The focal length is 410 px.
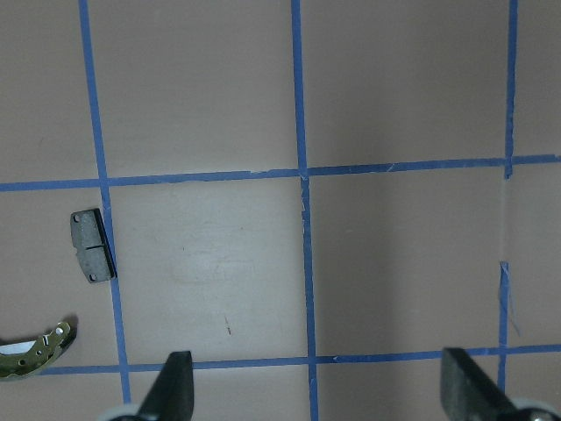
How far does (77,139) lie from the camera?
0.479 m

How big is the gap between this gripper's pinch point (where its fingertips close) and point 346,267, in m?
0.345

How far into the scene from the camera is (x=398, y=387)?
52.1cm

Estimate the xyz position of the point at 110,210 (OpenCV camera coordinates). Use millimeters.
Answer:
(-208, -3, 490)

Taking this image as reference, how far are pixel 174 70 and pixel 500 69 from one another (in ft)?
1.221

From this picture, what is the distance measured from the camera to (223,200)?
1.600 feet

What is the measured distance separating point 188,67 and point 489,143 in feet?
1.184

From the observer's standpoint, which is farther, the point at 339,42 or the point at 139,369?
the point at 139,369

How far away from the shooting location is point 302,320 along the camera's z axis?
0.509 m

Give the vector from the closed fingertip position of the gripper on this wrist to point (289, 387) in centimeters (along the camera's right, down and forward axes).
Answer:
(-0.4, 16.7, 36.1)

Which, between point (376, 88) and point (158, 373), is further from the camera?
point (158, 373)

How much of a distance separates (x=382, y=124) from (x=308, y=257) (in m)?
0.180

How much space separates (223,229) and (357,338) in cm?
21.6

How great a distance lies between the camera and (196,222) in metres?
0.492

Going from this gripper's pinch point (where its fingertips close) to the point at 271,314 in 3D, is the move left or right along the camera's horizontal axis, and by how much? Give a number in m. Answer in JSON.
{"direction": "left", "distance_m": 0.027}

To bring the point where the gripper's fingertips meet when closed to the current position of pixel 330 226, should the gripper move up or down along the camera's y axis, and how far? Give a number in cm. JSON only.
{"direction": "up", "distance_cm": 4.0}

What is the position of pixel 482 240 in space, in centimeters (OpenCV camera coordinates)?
(24.2, 3.5, 49.2)

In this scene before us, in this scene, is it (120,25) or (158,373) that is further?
(158,373)

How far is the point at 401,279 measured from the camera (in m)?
0.500

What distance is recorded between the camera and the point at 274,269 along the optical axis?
1.639ft

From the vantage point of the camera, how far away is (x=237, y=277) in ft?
1.645

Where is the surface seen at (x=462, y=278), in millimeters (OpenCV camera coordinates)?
(221, 81, 499)

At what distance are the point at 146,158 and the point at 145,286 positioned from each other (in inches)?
6.20

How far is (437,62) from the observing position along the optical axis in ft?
1.519

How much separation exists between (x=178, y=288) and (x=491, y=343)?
15.70 inches
